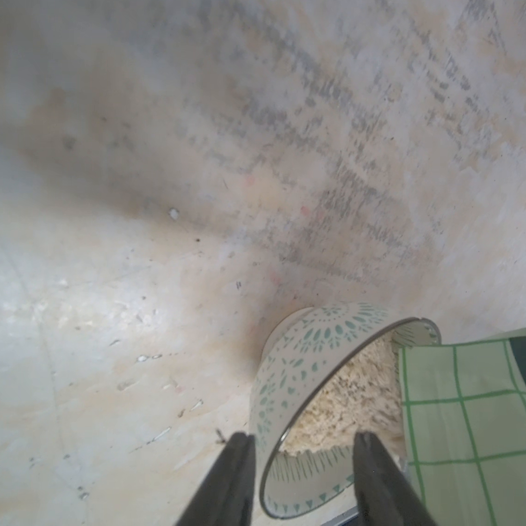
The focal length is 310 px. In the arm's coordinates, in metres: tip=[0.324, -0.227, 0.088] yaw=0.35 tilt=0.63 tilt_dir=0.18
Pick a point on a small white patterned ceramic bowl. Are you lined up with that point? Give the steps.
Small white patterned ceramic bowl: pixel (292, 367)
Going straight down, the gripper lands at: (203, 306)
Offset right in the picture ~ 0.020 m
Offset up in the picture ~ -0.014 m
Picture right, in the arm's axes = (cos(yaw), sin(yaw)) = (cos(0.35), sin(0.35)) = (0.939, 0.343)
Picture up, in the arm's axes = (-sin(yaw), cos(yaw)) = (-0.343, 0.939)
Move = offset right * picture right + offset up * picture up = 0.020 * (0.939, 0.343) + (-0.014) * (-0.343, 0.939) = (0.024, -0.006) m
Goal = tip + move = (0.324, -0.227) + (0.024, -0.006) = (0.348, -0.233) m
Length of the move = sqrt(0.024**2 + (-0.006)**2) = 0.025 m
Lined up (within 0.02 m)? 0.025 >= 0.02, so no
